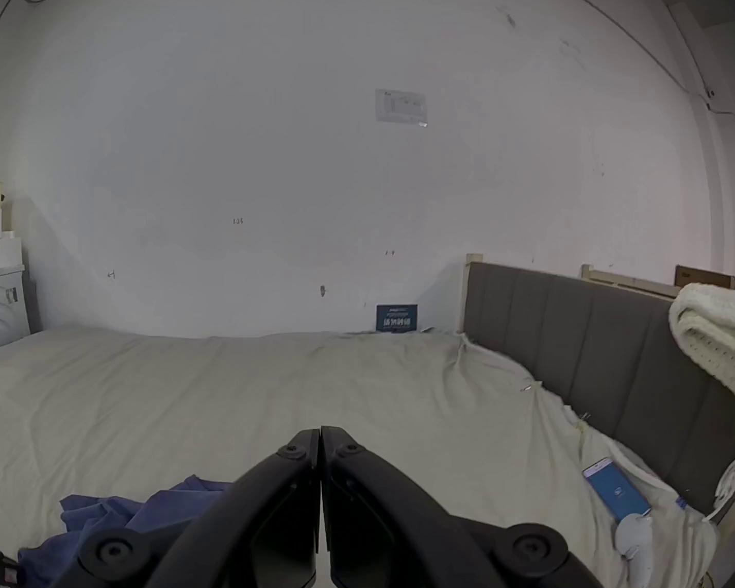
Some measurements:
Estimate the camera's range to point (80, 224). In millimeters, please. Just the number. 897
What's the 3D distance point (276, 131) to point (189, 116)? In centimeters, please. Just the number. 40
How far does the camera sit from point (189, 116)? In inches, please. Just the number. 37
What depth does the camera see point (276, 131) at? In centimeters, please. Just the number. 102
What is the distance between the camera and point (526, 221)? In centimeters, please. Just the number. 127
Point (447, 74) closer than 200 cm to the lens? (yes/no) Yes
